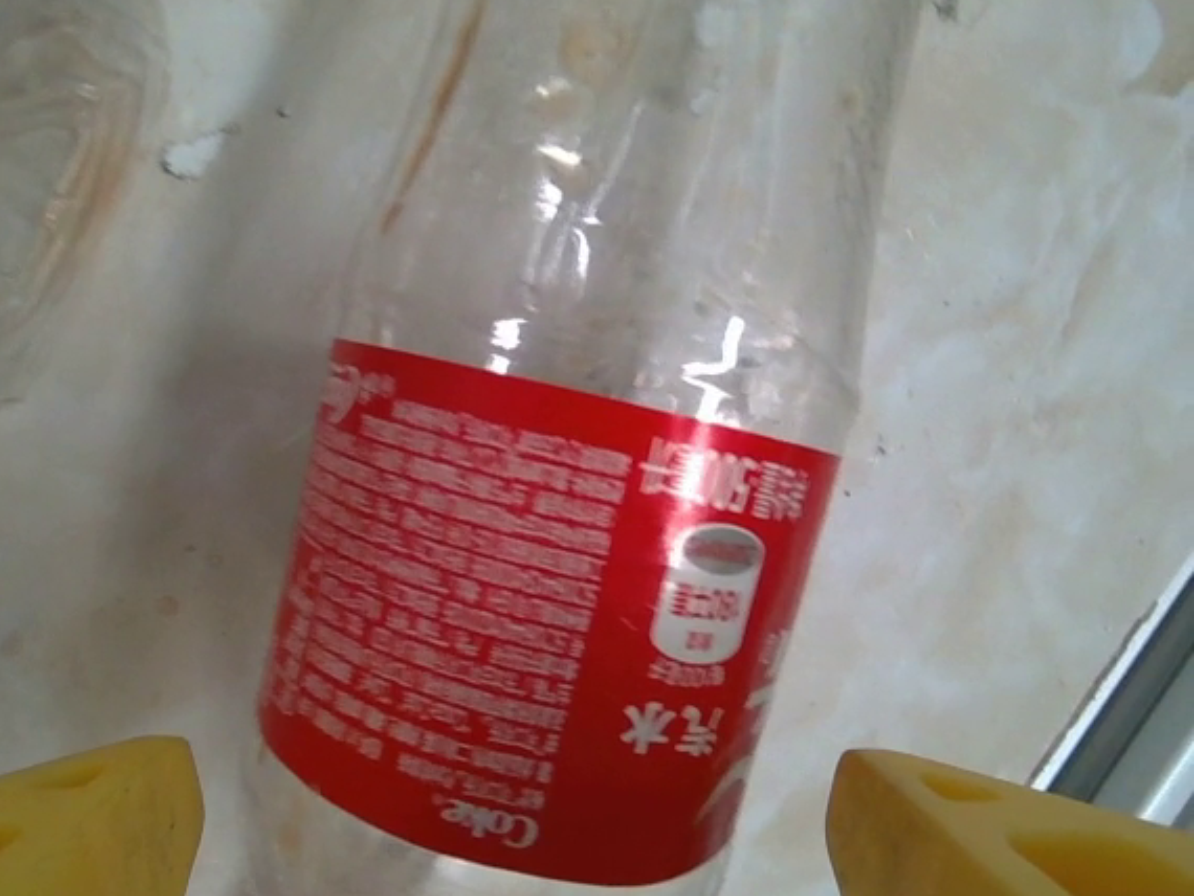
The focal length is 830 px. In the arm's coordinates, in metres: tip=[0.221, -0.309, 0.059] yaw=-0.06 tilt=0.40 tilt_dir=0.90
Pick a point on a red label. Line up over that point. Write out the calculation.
Red label: at (545, 583)
Spot straight below the gripper: (516, 784)
Gap right in the picture ≈ -0.002 m
Gap up in the picture ≈ 0.028 m
Picture right, in the arm's axes = (cos(yaw), sin(yaw)) = (cos(-0.06), sin(-0.06)) = (0.998, -0.060)
Picture up, in the arm's axes = (-sin(yaw), cos(yaw)) = (0.060, 0.998)
Move = gap right × picture right + gap up × picture up = -0.002 × (0.998, -0.060) + 0.028 × (0.060, 0.998) = (0.000, 0.028) m
Target = tip + move = (0.221, -0.309) + (0.000, 0.028) = (0.221, -0.281) m
Length of the move = √(0.000² + 0.028²) = 0.028 m
Lined up before the move (within 0.02 m)? 0.028 ≥ 0.02, so no
